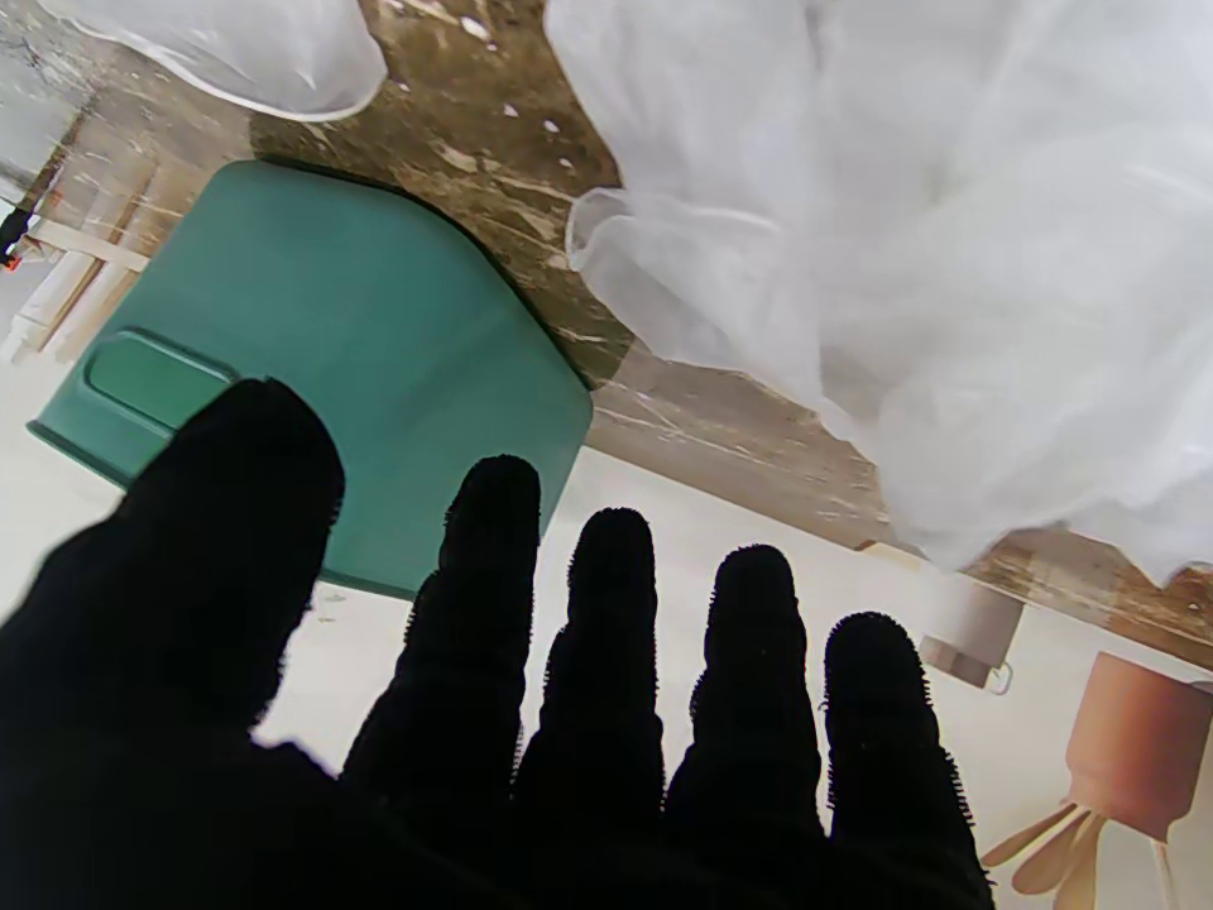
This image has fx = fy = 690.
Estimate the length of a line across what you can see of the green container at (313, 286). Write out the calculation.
Real span ≈ 25.0 cm
Opposite edges: (136, 284), (566, 478)
Span in the image = √((566 - 136)² + (478 - 284)²) = 472 px
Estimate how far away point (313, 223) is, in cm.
27.1
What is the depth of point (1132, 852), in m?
0.428
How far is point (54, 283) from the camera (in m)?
0.922
